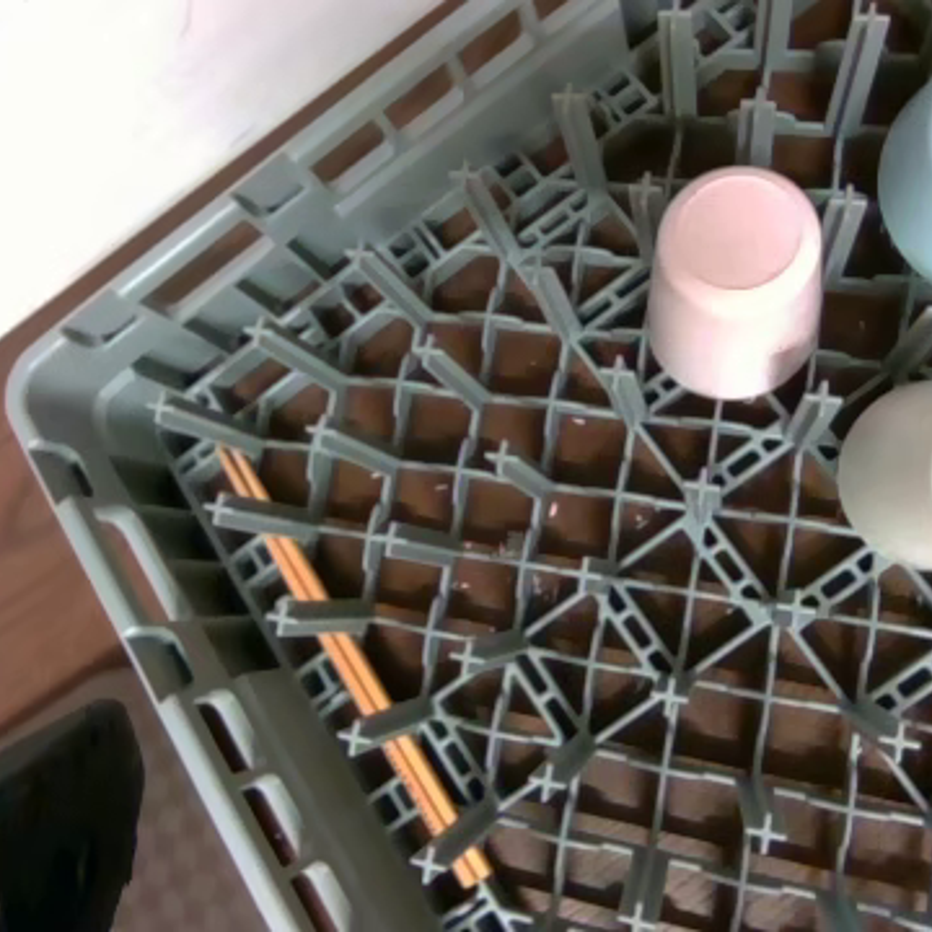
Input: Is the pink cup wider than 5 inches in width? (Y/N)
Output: N
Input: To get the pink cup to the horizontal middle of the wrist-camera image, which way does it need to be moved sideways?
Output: left
